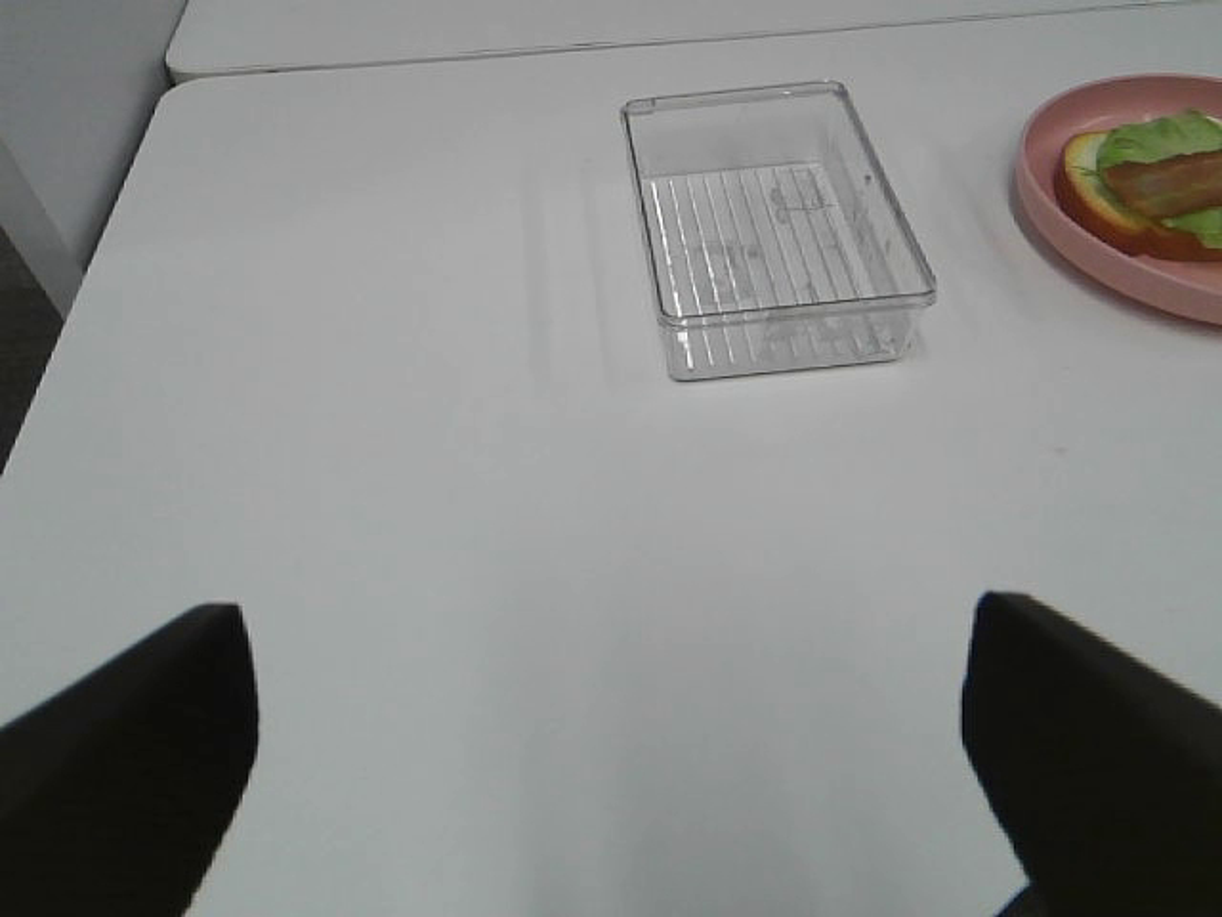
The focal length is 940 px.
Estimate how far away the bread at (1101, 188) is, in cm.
55.3
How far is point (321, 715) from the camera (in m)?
0.37
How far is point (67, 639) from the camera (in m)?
0.40
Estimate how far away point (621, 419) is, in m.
0.47
